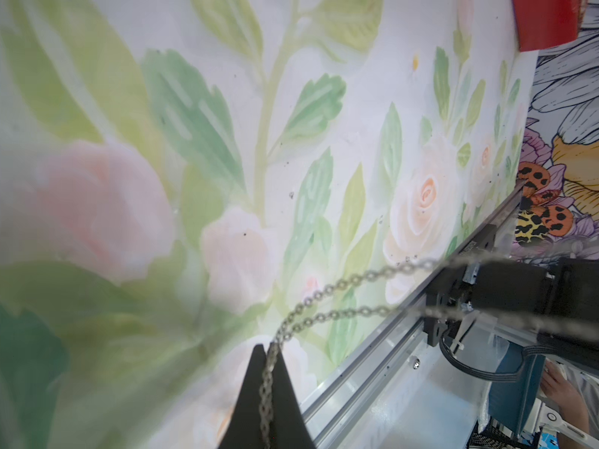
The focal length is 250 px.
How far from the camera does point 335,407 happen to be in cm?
18.6

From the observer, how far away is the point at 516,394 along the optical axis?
0.634 meters

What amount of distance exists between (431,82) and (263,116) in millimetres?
153

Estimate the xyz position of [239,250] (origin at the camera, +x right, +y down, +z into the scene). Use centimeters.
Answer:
(-2.5, 1.0, 10.0)

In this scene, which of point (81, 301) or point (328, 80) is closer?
point (81, 301)

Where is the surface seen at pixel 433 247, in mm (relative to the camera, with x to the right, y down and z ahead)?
(125, 20, 257)

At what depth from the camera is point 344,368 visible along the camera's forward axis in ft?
0.606

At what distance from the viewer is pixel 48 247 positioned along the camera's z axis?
0.058 m

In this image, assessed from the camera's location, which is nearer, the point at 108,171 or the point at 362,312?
the point at 108,171

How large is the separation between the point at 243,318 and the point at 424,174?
17.7cm

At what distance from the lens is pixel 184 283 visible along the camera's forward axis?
8.6 centimetres

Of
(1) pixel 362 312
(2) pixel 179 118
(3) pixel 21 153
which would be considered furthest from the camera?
(1) pixel 362 312

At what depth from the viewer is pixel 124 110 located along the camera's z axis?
64 mm

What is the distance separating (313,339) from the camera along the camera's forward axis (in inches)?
5.80

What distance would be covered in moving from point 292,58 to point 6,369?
0.130 m

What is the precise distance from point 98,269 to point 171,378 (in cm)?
4.8

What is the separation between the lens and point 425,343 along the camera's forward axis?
28.7 centimetres
